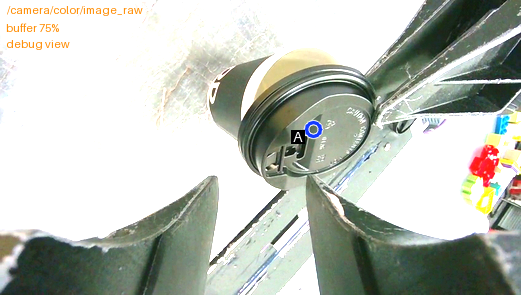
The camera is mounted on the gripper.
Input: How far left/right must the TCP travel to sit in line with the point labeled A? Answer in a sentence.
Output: To line the gripper up with the point labeled A, it needs to move 29mm right.
